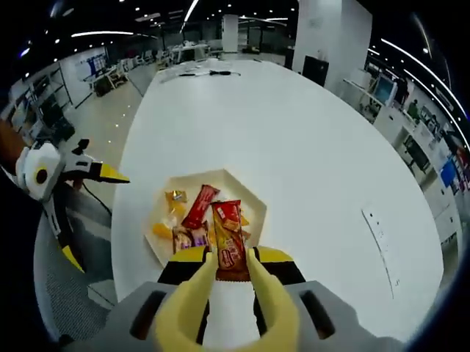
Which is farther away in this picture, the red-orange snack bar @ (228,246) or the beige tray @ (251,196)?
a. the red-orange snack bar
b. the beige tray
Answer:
b
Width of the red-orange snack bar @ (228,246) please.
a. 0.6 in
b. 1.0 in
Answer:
b
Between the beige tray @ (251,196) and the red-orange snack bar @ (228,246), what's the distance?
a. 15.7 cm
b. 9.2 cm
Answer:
a
